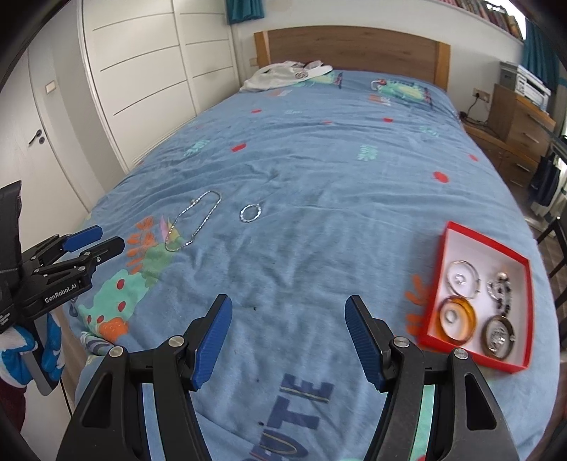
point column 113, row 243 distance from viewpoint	167 mm
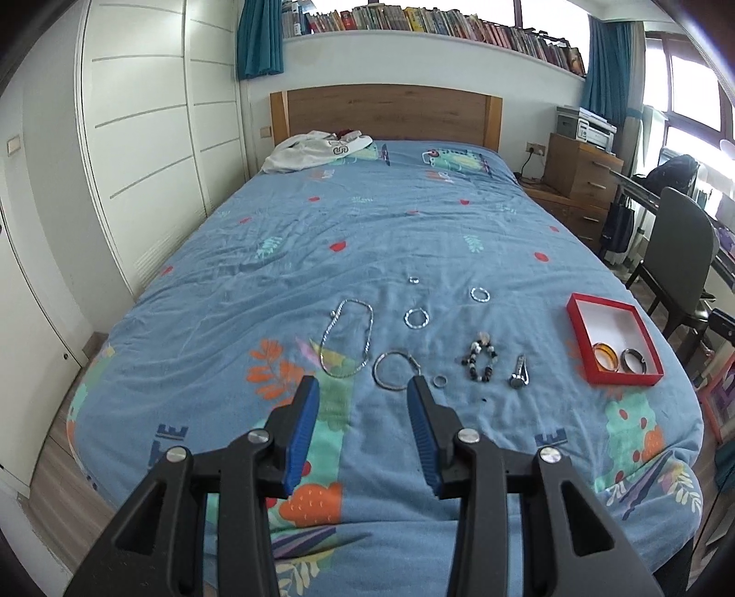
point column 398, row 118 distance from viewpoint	1531 mm
